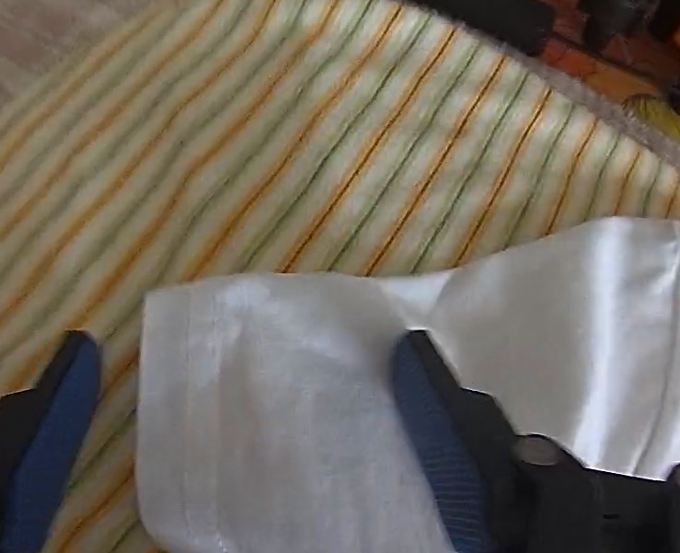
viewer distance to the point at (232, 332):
0.112 m
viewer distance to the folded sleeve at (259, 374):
0.109 m
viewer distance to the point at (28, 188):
0.133 m
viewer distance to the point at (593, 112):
0.171 m
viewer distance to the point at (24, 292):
0.123 m
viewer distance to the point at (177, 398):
0.108 m
